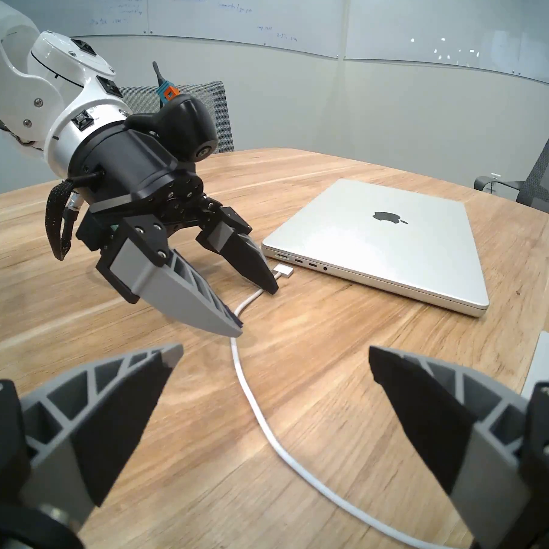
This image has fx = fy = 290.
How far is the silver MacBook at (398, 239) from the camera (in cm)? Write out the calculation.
Physical size ≈ 21.8 cm
Opposite edges: (299, 211), (479, 263)
Size in the image = √((479 - 299)² + (263 - 211)²) = 187 px
Depth = focal length · physical size / size in the image = 290 · 21.8 / 187 = 33.8 cm
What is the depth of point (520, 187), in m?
1.092
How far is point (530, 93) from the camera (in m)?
1.526
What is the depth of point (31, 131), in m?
0.193
